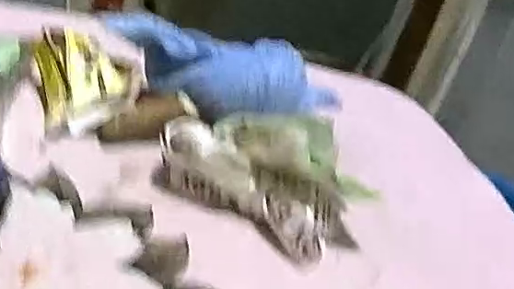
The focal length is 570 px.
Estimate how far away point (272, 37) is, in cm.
135.6
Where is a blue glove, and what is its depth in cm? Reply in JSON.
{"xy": [225, 77], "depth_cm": 32.6}
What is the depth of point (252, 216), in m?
0.279
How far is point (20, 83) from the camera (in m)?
0.322
